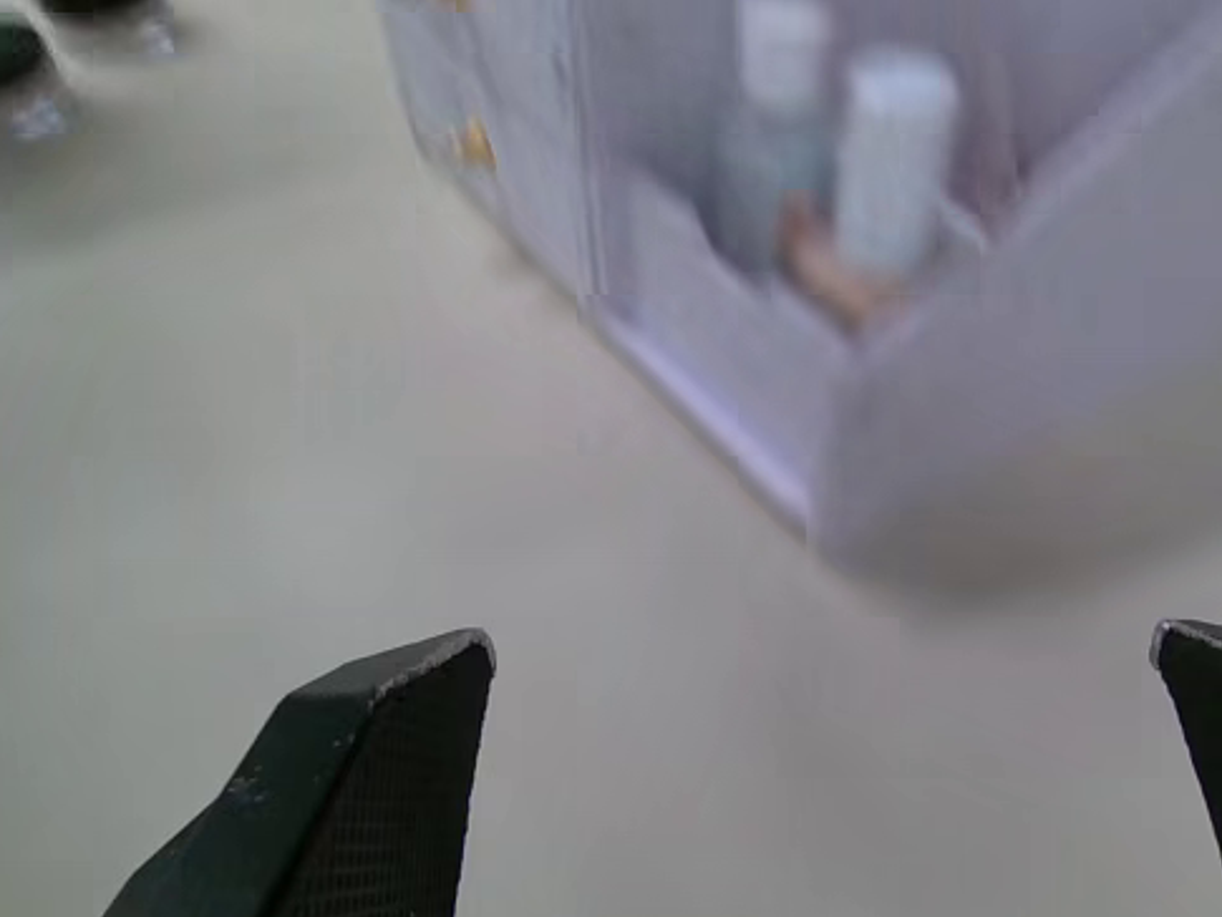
Where, left or right, would the small bottle at (903,112) be in a top-bottom flipped copy of the picture?
(A) right
(B) left
A
After a quarter turn to the left, which edge would the small bottle at (903,112) be closer to, the top or bottom?
(A) bottom
(B) top
B
